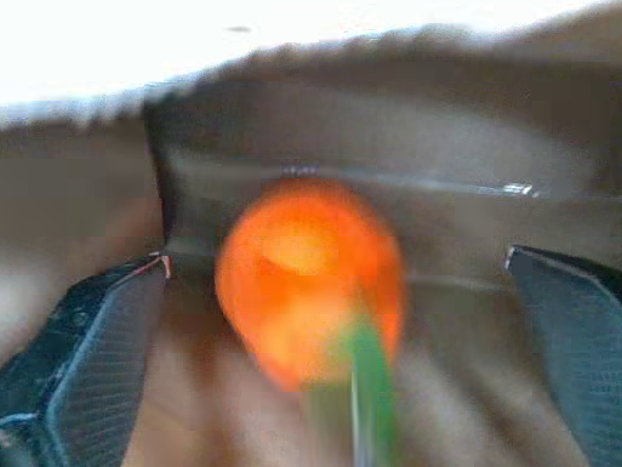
What is the distance between the camera and the spot at pixel column 326, row 148?
Options: 247 mm | 100 mm | 157 mm
-> 157 mm
What's the depth of the spot at pixel column 585, row 189 in this frame?
Options: 281 mm | 522 mm | 152 mm
-> 152 mm
How far does the spot at pixel column 148, row 265 lie from the point of view of this shot?
Options: 59 mm | 38 mm | 91 mm
-> 91 mm
So how far is the spot at pixel column 592, row 431 from the spot at pixel column 585, row 189?
Options: 96 mm | 165 mm
-> 96 mm
